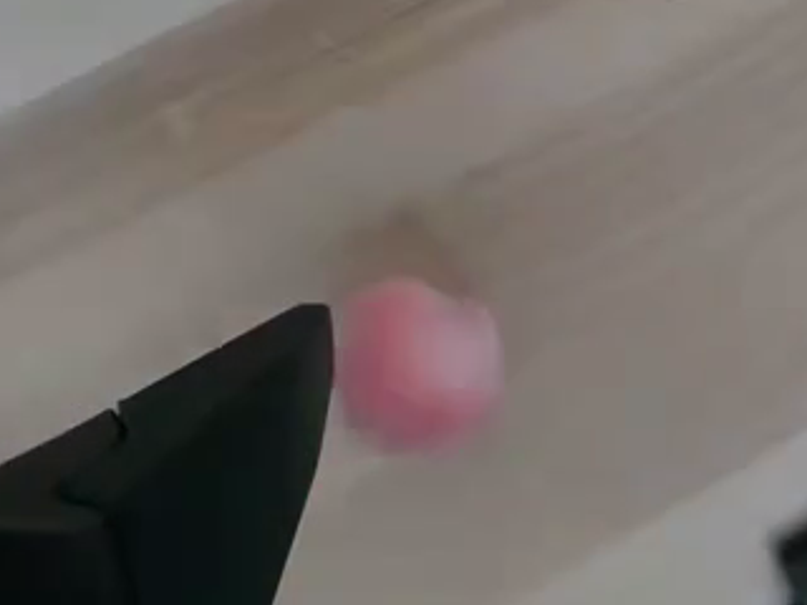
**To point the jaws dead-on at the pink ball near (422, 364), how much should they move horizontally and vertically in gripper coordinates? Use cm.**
left 2.6 cm, down 2.1 cm

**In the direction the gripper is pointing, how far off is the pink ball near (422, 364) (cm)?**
3.1 cm

